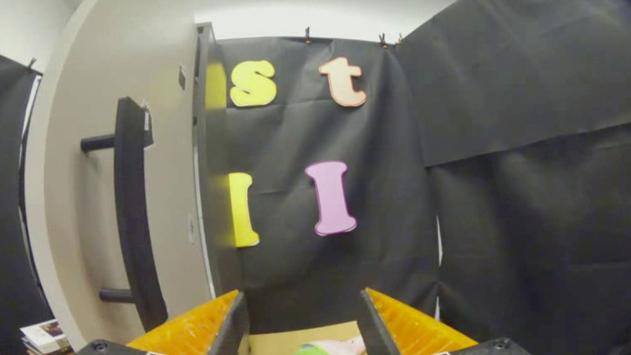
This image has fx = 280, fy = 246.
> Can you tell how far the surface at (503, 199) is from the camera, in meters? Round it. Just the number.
0.67
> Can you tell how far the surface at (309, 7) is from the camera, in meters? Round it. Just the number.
1.04
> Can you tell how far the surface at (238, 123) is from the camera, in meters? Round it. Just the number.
0.94
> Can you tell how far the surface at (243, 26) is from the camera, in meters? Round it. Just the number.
1.05
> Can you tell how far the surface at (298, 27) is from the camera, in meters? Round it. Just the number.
1.08
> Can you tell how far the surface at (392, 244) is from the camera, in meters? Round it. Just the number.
0.93
